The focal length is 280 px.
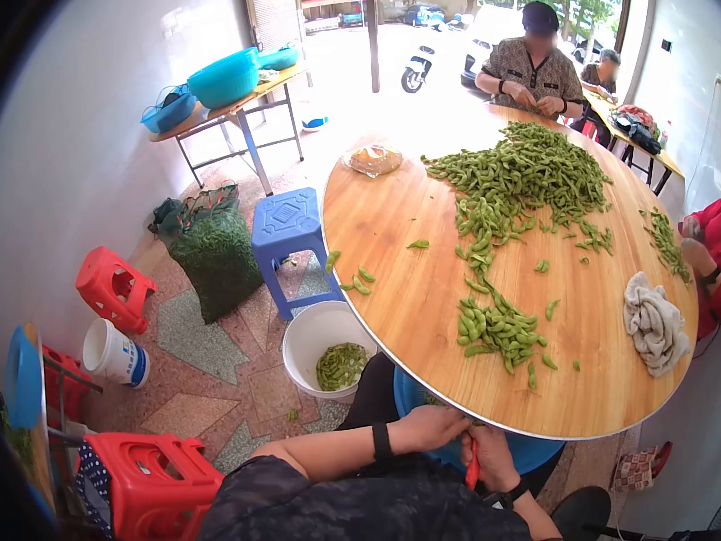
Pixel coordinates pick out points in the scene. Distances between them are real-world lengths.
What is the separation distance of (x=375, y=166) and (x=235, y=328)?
1095mm

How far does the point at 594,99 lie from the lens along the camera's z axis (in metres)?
1.132

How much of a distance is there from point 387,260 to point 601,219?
23.16 inches

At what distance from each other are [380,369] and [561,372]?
389mm

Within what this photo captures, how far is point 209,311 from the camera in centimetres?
127.4

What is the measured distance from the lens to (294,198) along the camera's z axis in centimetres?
106.3

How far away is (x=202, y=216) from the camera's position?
3.696 feet

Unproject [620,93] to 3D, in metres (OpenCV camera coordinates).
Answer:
(2.169, -1.581, 1.175)

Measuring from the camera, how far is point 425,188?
60.6cm

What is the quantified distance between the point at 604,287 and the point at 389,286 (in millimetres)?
454

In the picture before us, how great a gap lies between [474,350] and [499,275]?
155 millimetres

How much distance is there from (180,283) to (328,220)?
1.484 metres

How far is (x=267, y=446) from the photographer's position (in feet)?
1.081

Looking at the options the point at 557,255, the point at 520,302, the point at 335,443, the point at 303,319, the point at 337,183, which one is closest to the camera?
the point at 335,443

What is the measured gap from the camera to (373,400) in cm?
51.5

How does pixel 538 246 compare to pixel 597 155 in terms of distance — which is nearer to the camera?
pixel 538 246

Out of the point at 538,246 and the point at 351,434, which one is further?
the point at 538,246

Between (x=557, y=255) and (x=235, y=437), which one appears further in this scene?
(x=235, y=437)

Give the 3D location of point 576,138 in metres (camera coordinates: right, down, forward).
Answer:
(0.826, -0.529, 0.739)

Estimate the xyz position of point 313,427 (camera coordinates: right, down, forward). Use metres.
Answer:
(-0.215, 0.650, 1.014)

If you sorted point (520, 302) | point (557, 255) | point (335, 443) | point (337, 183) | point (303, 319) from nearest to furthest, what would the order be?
point (335, 443) → point (520, 302) → point (557, 255) → point (337, 183) → point (303, 319)

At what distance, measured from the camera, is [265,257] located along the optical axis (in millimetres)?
1002

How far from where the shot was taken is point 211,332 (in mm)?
1300
